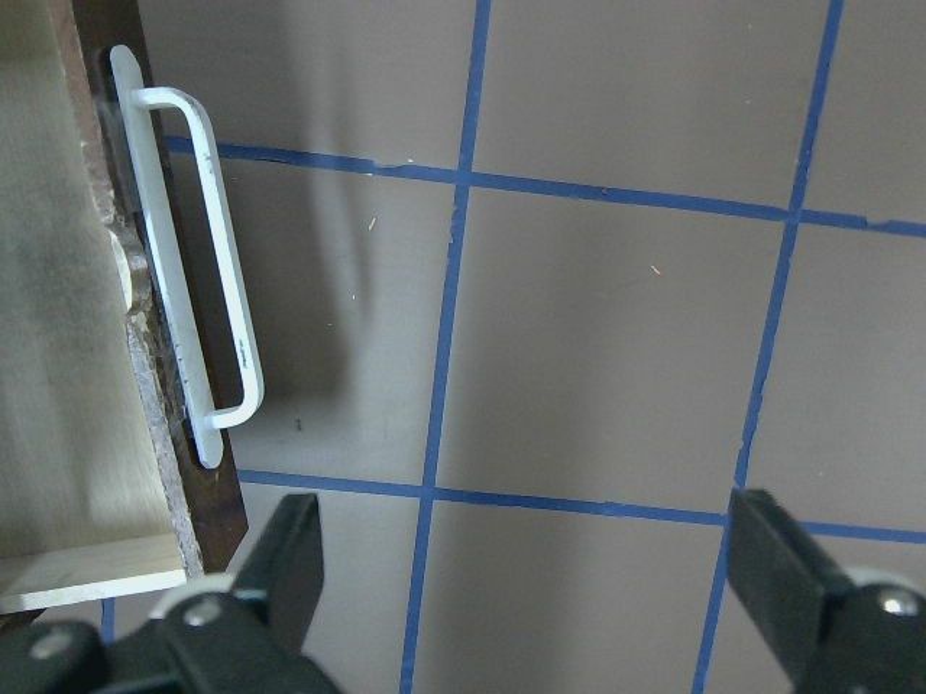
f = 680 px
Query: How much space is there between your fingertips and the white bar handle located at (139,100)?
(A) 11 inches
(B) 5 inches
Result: A
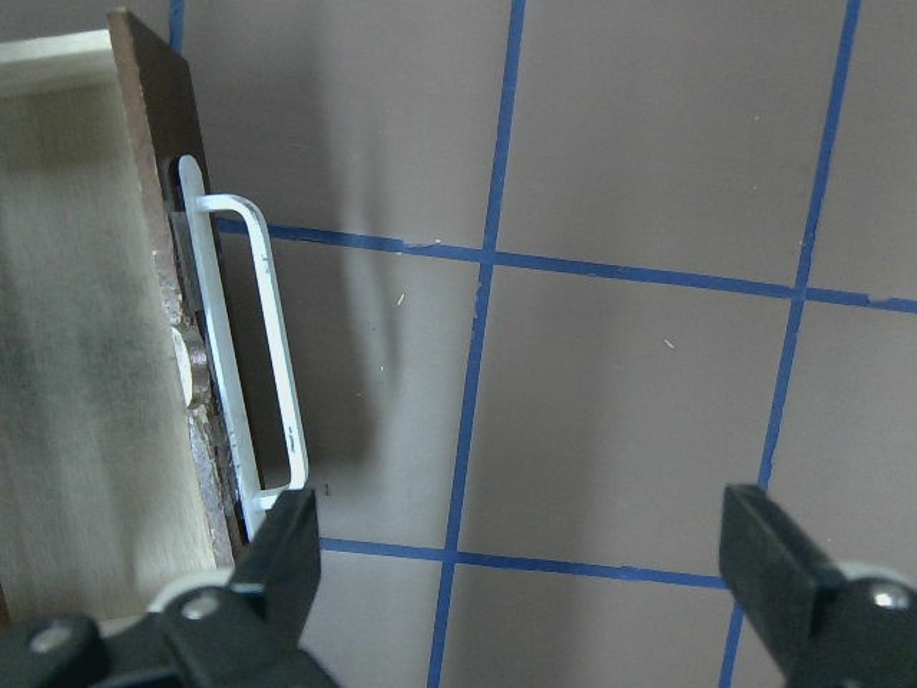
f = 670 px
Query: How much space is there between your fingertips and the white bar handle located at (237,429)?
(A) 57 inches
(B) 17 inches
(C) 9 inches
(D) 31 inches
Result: C
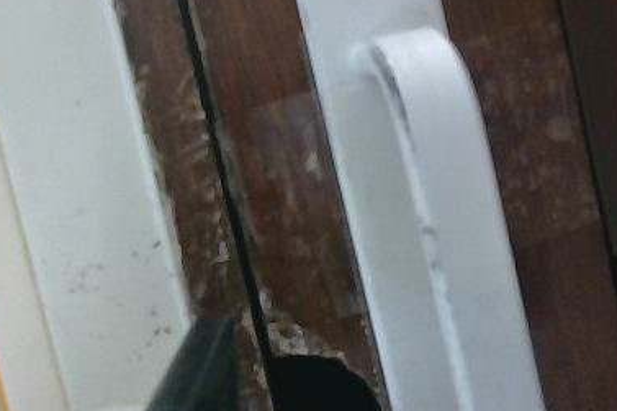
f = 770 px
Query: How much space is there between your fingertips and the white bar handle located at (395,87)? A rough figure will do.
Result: 2 inches
